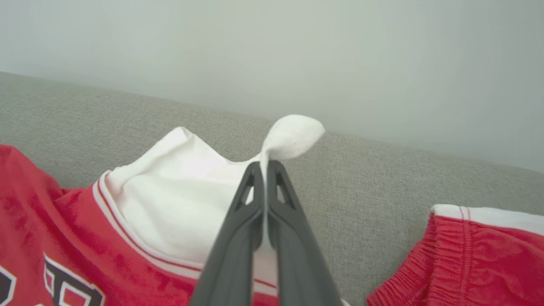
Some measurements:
What depth does the camera see pixel (221,139) at?
Answer: 10.4 inches, roughly.
Estimate the camera's range to pixel (349,286).
Answer: The camera is 7.0 inches from pixel (349,286).
How far is pixel (389,173) from where the picture was taken?
Answer: Pixel (389,173) sits about 10.2 inches away.
Which is farther from the spot the photo was taken from, pixel (344,88) or pixel (396,173)?
Answer: That would be pixel (344,88).
From where this photo was taken, how far away is pixel (219,132)?
Answer: Close to 10.7 inches.
Camera-to-pixel (360,191) range?
Answer: Its depth is about 9.4 inches.
Next, the distance between pixel (389,173) and pixel (219,132).
Answer: approx 6.7 inches
